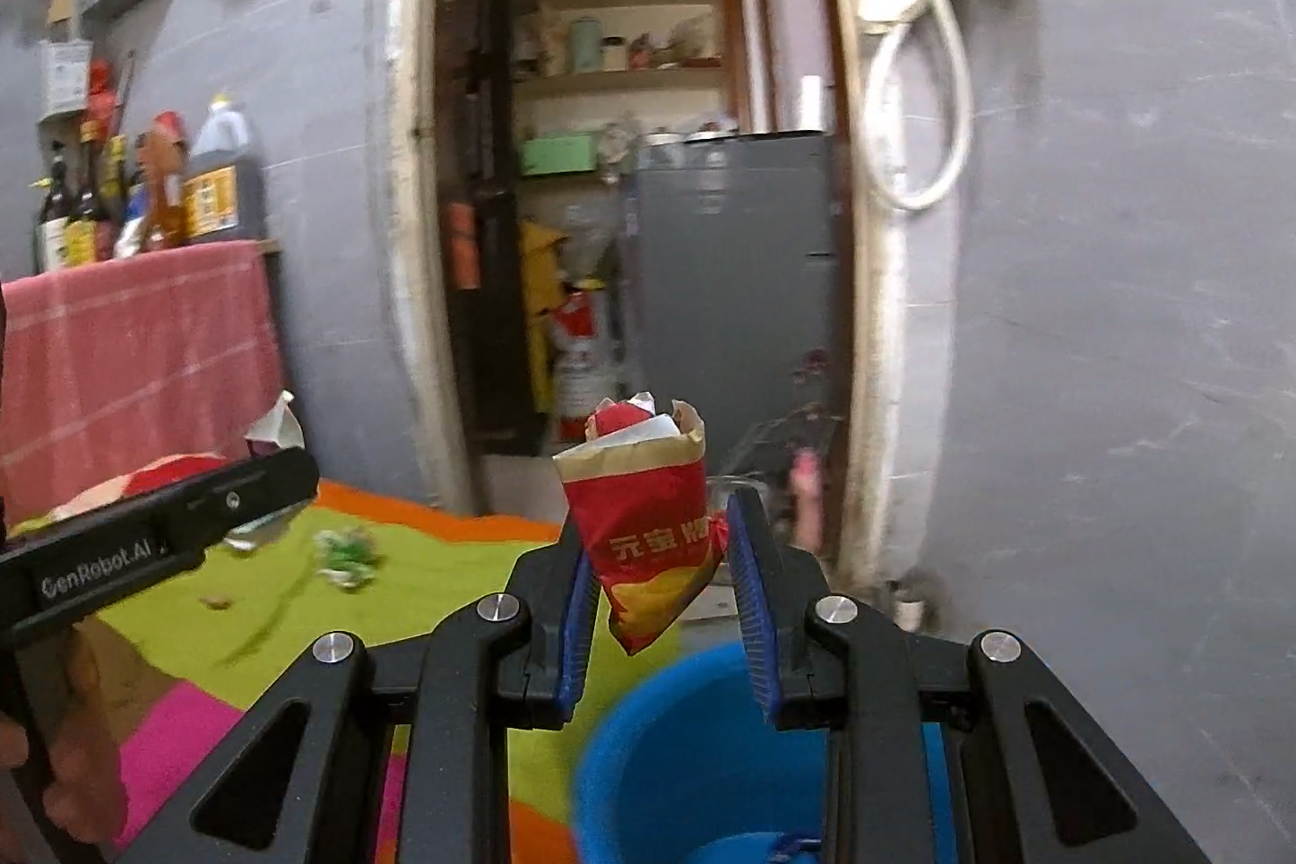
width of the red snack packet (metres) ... 0.024
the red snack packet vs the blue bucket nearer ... red snack packet
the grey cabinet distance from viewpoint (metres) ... 1.151
